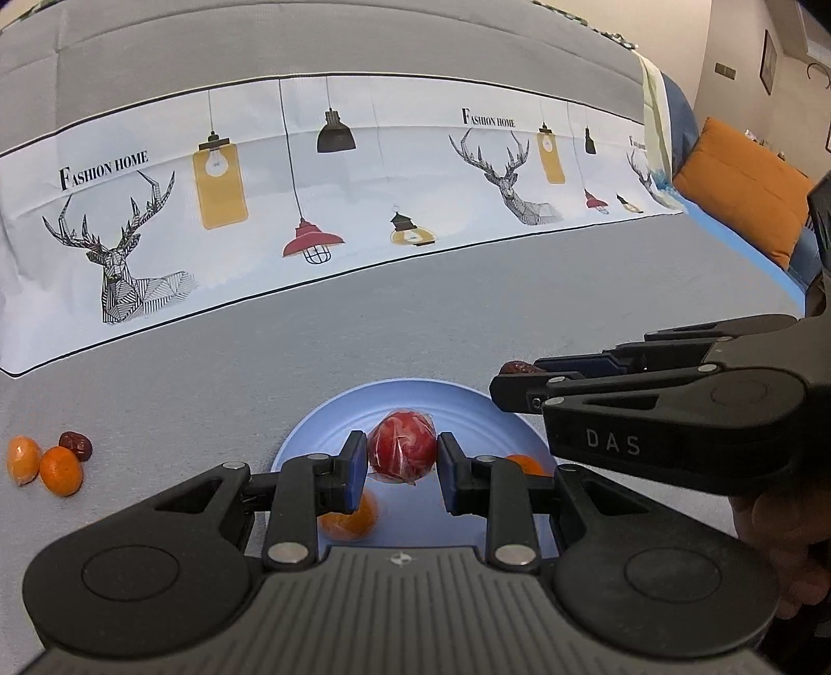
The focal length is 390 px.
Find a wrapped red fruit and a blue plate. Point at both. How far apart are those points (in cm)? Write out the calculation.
Wrapped red fruit: pixel (401, 445), depth ≈ 14.7 cm
Blue plate: pixel (333, 416), depth ≈ 27.8 cm
Offset across the image ≈ 5.2 cm
Depth offset = 27.8 - 14.7 = 13.1 cm
Distance = sqrt(offset across the image^2 + depth offset^2) = sqrt(5.2^2 + 13.1^2) = 14.1 cm
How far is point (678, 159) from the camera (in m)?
1.049
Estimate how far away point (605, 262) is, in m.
0.560
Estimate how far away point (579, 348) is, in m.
0.393
